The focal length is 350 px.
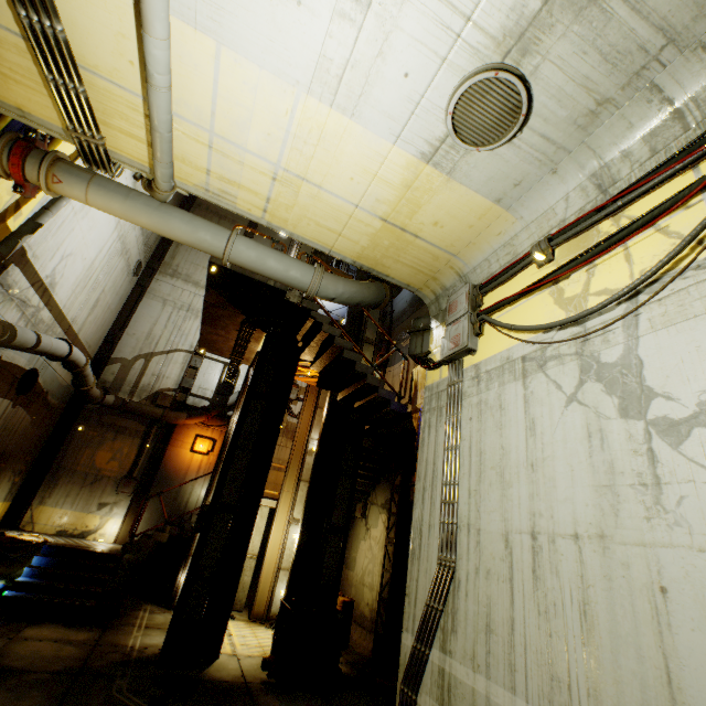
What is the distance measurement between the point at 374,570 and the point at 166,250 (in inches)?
654

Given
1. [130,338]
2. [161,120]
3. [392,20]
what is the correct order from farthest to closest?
[130,338] > [161,120] > [392,20]

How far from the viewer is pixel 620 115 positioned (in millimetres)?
3531

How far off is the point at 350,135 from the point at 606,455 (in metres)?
4.23

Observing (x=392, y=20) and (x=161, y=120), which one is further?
(x=161, y=120)

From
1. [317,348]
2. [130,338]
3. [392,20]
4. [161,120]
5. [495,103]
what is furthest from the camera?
[130,338]

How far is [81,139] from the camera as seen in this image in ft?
15.5

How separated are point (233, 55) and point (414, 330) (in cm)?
459

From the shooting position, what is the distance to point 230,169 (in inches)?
193

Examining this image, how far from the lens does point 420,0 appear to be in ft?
10.0

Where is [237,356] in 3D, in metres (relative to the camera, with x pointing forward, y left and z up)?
(13.43, 4.39, -0.15)

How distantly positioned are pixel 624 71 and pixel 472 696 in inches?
234

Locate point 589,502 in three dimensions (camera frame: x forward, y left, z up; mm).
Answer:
(2920, -1957, -1236)

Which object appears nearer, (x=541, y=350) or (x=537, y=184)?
(x=541, y=350)

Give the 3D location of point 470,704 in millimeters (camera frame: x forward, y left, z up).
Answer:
(3285, -1093, -3270)

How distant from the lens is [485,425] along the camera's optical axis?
4.31 meters

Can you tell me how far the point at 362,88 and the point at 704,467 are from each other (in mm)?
4420

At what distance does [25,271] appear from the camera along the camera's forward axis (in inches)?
332

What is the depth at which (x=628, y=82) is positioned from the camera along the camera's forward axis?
3301 millimetres

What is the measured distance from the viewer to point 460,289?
5531mm

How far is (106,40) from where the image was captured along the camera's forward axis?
3750mm

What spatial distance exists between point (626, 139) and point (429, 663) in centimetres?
595

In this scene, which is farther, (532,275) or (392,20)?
(532,275)
